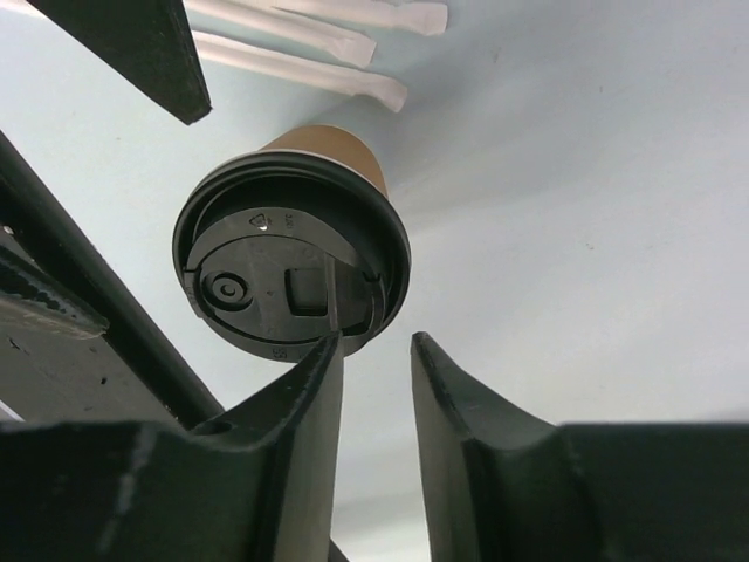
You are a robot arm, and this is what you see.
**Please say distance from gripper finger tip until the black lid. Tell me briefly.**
The separation between the fingertips and the black lid measures 39 mm.

